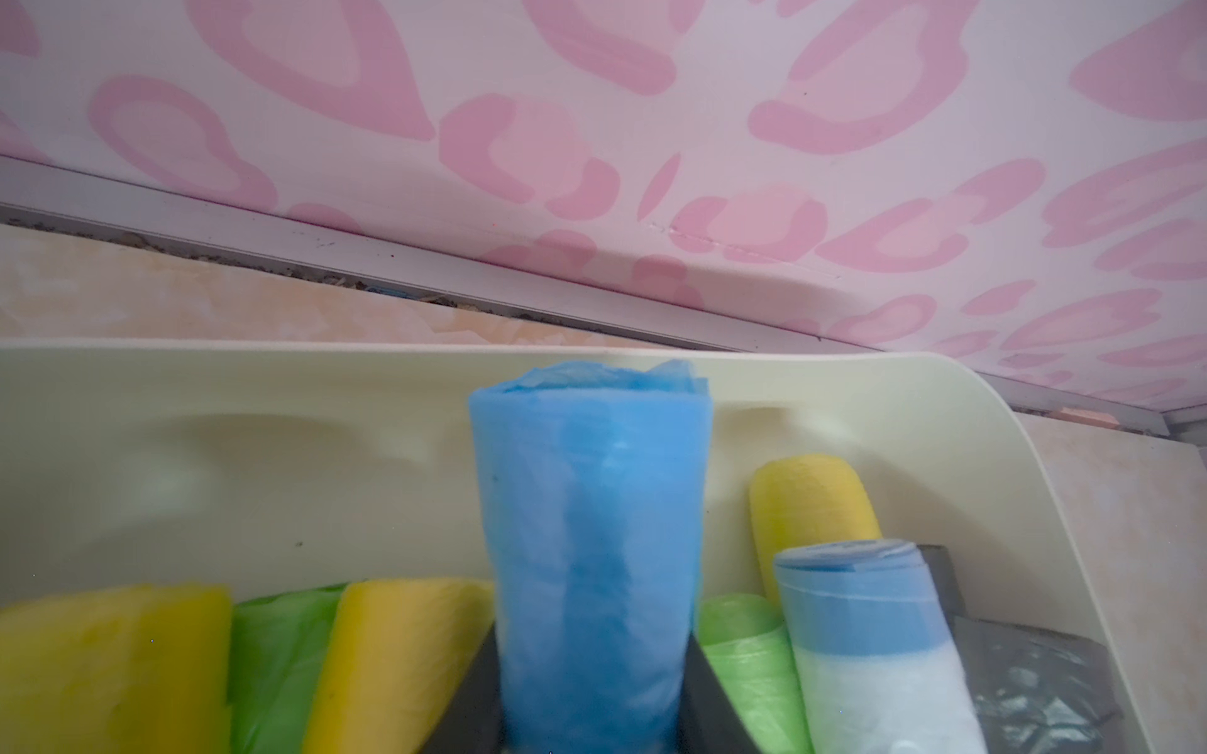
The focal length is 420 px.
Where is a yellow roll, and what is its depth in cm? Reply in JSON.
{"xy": [811, 506], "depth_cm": 17.2}
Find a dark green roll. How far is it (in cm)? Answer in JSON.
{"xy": [278, 626], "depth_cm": 10.7}
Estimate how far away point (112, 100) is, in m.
0.152
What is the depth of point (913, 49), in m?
0.130
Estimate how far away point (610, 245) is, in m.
0.214
